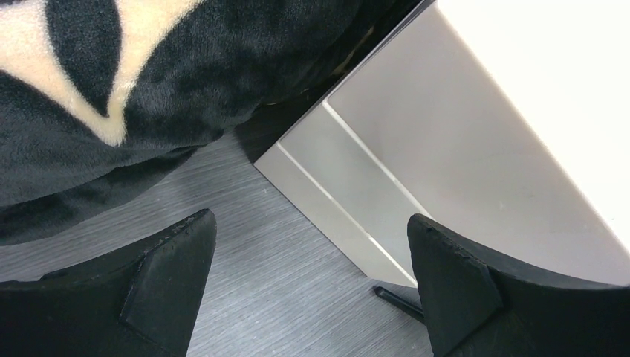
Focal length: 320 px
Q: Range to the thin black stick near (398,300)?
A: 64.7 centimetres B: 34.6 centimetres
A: B: 34.6 centimetres
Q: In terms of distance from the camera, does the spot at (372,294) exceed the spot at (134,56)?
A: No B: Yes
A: B: Yes
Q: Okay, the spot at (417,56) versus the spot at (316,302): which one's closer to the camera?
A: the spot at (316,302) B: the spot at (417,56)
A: B: the spot at (417,56)
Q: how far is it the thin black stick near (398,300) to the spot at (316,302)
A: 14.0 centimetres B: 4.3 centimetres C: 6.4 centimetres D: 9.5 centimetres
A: D: 9.5 centimetres
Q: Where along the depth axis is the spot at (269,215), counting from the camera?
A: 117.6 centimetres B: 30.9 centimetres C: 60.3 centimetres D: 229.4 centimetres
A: B: 30.9 centimetres
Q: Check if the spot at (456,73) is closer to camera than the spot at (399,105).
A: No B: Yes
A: B: Yes
